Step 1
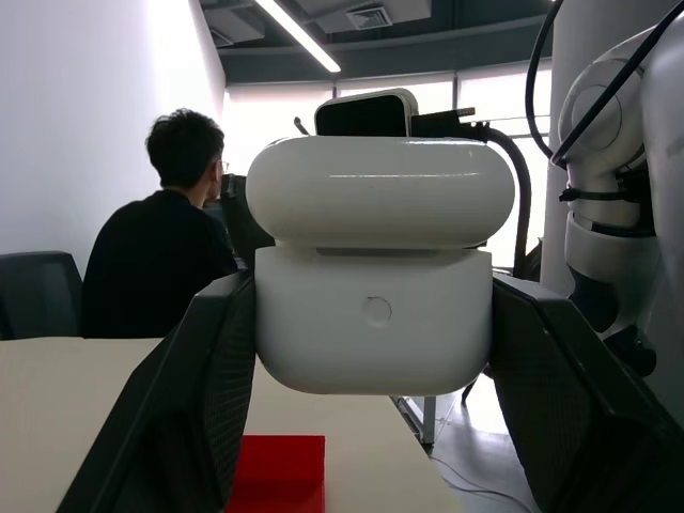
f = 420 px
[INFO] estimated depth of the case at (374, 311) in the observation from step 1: 8.6 centimetres
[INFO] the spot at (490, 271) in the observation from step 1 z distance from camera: 8.9 centimetres
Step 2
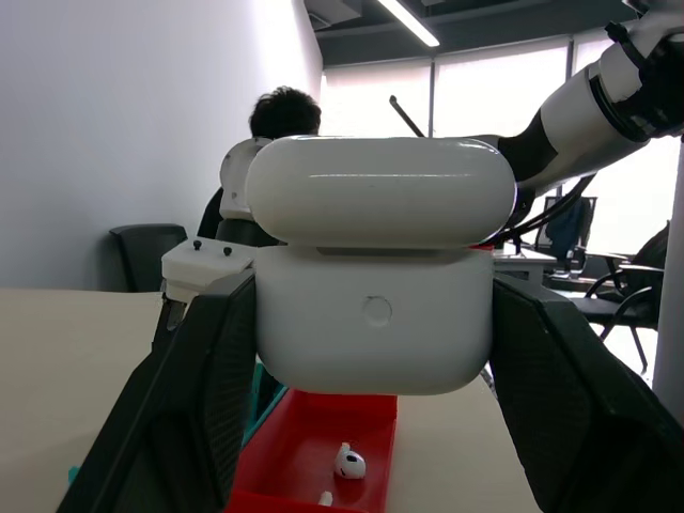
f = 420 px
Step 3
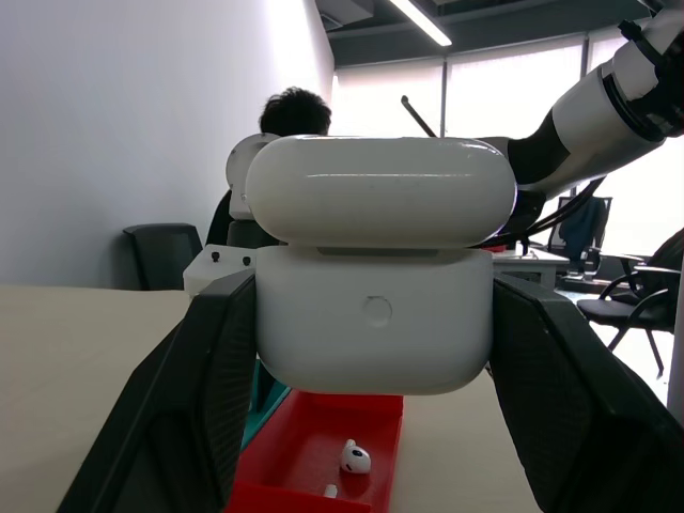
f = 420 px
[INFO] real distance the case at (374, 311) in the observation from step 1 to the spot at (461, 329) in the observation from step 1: 1.8 centimetres
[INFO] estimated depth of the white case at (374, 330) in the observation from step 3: 8.6 centimetres
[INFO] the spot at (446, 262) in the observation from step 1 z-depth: 8.6 centimetres
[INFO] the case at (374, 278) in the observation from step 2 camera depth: 8.7 centimetres
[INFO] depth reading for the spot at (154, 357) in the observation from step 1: 6.7 centimetres
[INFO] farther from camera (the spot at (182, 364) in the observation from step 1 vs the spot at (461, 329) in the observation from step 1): the spot at (461, 329) in the observation from step 1
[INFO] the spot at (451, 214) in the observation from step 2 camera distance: 7.9 centimetres
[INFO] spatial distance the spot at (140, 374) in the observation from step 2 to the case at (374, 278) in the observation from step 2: 4.6 centimetres
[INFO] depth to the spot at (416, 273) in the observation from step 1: 8.6 centimetres
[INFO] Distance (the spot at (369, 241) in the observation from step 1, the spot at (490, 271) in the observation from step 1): 2.7 centimetres
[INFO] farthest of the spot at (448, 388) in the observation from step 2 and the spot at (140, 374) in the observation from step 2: the spot at (448, 388) in the observation from step 2
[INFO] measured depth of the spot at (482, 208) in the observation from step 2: 7.9 centimetres
